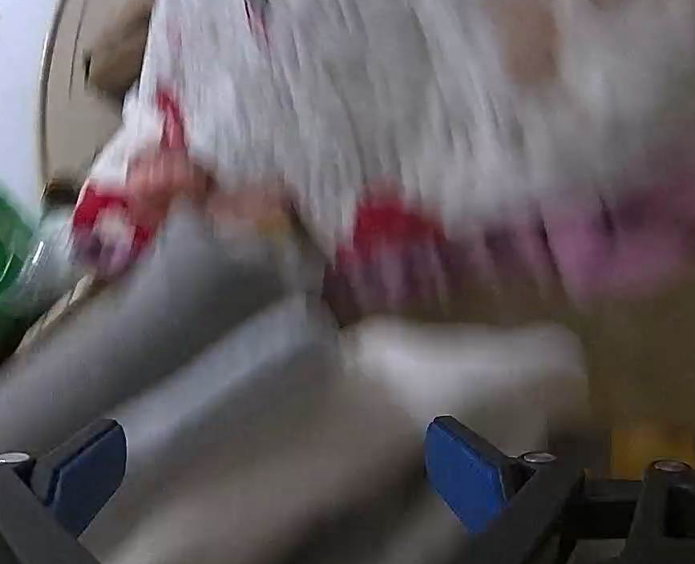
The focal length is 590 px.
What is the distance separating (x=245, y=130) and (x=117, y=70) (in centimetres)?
58.9

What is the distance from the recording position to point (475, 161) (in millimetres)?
323

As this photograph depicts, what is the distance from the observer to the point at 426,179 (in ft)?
1.232

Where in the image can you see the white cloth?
[467,364]

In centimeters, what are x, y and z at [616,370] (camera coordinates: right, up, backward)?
(17.2, -5.5, -34.8)

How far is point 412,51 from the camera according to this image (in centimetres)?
31.2

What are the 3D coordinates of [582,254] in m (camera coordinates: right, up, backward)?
(0.113, 0.013, -0.271)

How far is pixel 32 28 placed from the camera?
3.486ft

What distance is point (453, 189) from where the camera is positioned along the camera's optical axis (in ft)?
1.179

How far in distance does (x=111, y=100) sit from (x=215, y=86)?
0.660 meters

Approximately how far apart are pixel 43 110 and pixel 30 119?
0.112ft

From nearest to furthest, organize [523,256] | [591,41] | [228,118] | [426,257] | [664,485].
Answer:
[664,485], [591,41], [523,256], [426,257], [228,118]

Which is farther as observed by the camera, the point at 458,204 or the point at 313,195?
the point at 313,195

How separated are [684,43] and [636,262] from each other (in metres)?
0.105

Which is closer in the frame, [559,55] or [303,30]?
[559,55]

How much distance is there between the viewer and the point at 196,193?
620 millimetres

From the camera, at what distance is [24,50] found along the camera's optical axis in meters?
1.060

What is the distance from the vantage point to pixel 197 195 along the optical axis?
62.1 cm
